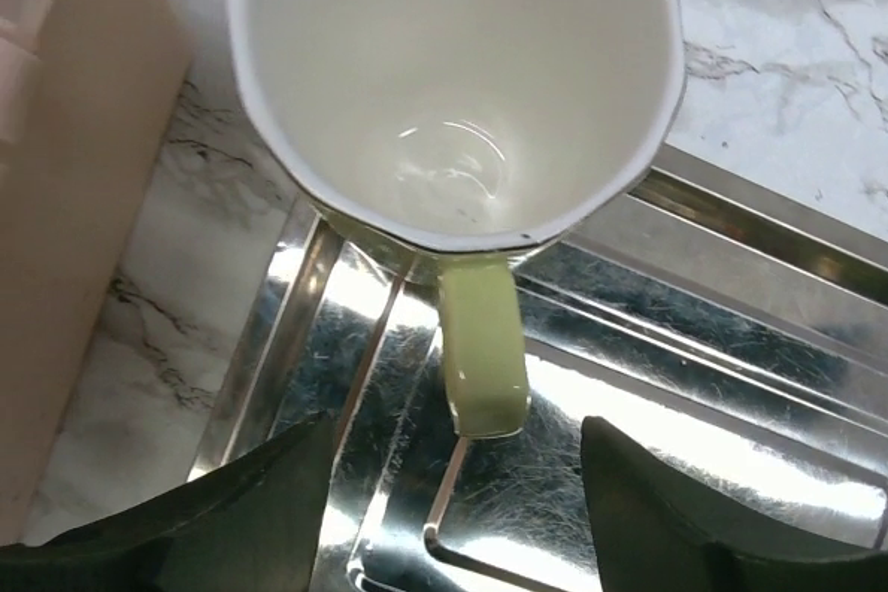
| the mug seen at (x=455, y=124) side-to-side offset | Left 0.2 centimetres. |
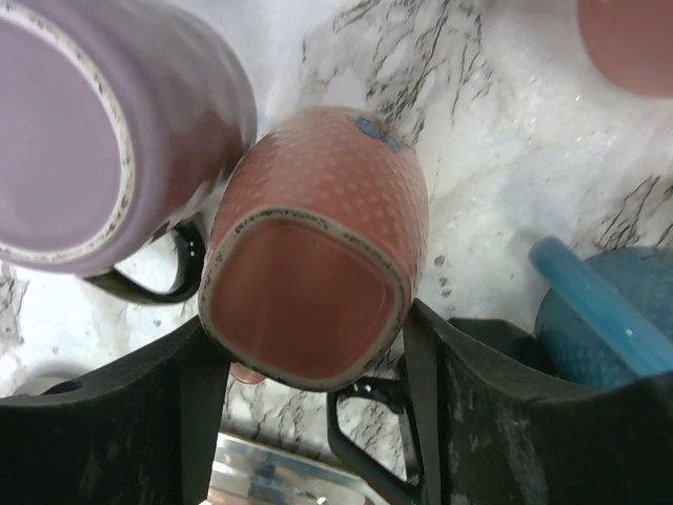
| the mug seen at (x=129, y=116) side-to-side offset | Left 4.7 centimetres. |
